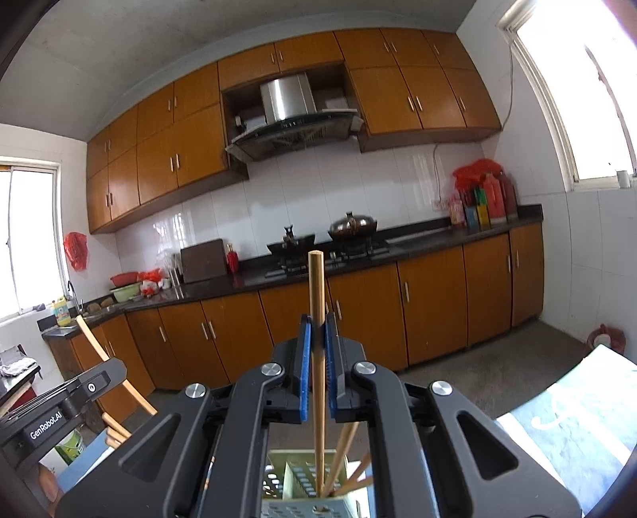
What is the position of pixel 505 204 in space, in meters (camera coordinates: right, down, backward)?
(1.332, -0.385, -1.344)

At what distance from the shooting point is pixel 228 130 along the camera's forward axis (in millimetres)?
1441

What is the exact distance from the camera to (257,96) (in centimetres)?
153.6

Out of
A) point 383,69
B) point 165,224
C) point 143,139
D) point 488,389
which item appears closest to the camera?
point 488,389

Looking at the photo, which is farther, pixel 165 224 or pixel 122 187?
pixel 165 224

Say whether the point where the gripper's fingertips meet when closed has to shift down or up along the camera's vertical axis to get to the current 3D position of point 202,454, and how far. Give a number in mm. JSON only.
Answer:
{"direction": "down", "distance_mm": 20}

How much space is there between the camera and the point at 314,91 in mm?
1662

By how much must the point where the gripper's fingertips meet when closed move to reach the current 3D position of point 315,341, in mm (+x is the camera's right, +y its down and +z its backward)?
(-3, 4, 14)

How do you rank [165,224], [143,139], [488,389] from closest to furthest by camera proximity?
[488,389] → [143,139] → [165,224]

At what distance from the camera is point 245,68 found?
1.311m

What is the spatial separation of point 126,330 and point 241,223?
124.4cm

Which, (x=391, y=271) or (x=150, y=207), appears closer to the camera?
(x=391, y=271)

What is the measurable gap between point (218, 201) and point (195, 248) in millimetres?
423

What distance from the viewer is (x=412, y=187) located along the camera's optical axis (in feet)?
5.650

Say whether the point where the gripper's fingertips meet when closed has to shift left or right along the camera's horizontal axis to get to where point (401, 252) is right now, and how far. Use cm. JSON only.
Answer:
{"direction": "right", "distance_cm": 43.8}

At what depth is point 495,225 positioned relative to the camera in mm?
1292

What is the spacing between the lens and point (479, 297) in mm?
1238

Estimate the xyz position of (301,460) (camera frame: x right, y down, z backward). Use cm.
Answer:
(-1.7, 21.0, -19.2)

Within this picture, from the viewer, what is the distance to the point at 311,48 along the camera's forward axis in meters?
1.272

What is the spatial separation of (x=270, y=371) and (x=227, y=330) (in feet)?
4.608

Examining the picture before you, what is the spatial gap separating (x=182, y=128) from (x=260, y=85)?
2.080 ft

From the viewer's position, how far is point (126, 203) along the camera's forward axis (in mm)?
1480

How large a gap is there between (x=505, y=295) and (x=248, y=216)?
1911 millimetres

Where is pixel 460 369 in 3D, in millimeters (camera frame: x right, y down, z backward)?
(847, 662, -1186)

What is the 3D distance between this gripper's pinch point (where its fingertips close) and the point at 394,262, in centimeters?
117.8

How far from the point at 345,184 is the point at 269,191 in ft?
1.862
